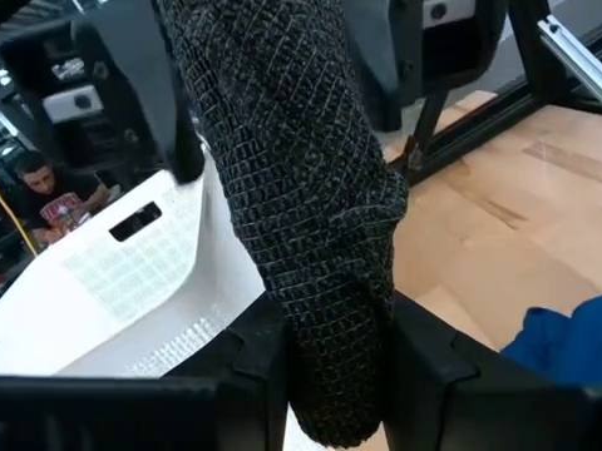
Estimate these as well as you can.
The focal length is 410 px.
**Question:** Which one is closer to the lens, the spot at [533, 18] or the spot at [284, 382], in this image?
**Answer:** the spot at [284, 382]

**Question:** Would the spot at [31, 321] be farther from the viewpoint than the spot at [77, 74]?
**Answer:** yes

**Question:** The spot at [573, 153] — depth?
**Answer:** 18.9 in

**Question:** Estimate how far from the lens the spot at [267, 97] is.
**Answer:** 3.0 in

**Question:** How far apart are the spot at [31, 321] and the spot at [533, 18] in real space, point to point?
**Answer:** 28.8 in

